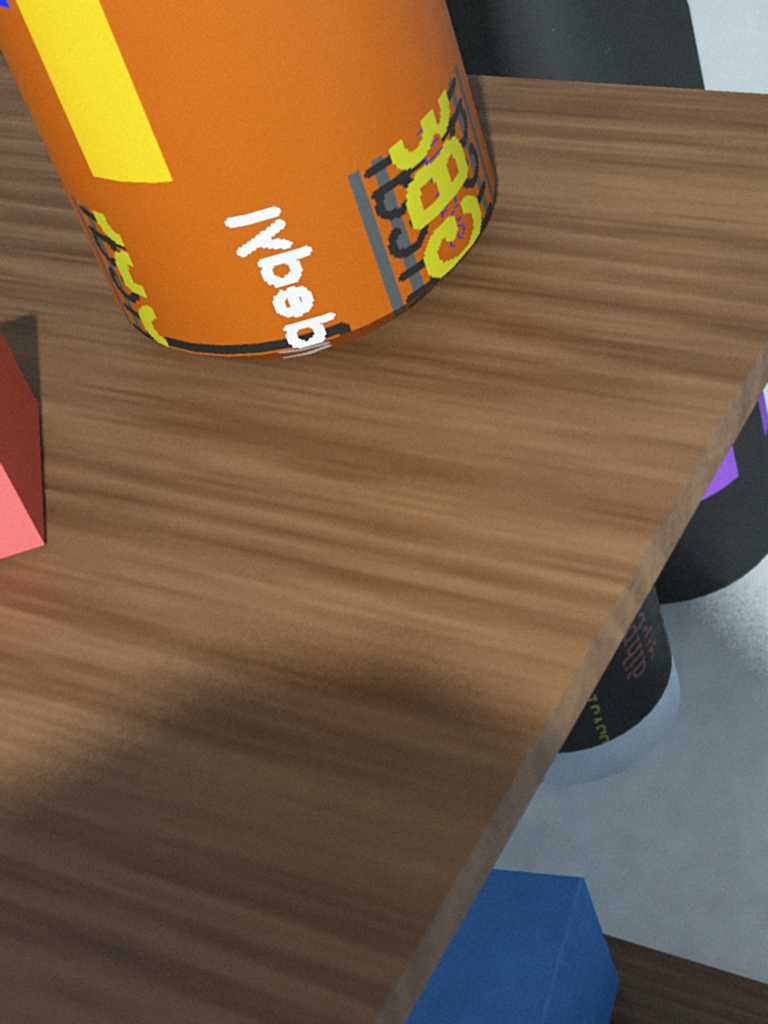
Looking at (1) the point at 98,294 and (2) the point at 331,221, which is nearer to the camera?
(2) the point at 331,221

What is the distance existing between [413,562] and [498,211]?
0.077 m

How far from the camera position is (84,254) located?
347 mm

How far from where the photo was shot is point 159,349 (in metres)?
0.321

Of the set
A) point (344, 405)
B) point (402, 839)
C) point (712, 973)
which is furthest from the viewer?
point (712, 973)

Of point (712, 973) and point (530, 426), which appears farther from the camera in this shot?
point (712, 973)

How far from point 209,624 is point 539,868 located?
334 millimetres

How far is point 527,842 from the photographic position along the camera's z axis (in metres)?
0.595

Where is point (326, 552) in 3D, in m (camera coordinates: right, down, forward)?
(-0.008, 0.006, 0.276)

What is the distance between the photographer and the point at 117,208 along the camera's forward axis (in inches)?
11.48

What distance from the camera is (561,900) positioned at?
0.509 metres

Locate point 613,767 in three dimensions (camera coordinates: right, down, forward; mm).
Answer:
(68, 76, 602)

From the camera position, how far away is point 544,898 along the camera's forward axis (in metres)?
0.511

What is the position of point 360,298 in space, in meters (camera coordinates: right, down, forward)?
(-0.003, -0.031, 0.298)

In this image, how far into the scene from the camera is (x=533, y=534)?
268 millimetres

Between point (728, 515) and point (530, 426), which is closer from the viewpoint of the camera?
point (530, 426)

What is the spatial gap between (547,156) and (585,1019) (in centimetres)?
26.5

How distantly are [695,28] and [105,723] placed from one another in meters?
0.690

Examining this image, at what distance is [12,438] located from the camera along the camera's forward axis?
0.293 meters

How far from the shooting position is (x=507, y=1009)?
0.491m

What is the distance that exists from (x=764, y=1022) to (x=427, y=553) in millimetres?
299

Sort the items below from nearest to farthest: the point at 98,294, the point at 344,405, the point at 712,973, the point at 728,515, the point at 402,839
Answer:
the point at 402,839
the point at 344,405
the point at 98,294
the point at 712,973
the point at 728,515

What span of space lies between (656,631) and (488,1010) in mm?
142
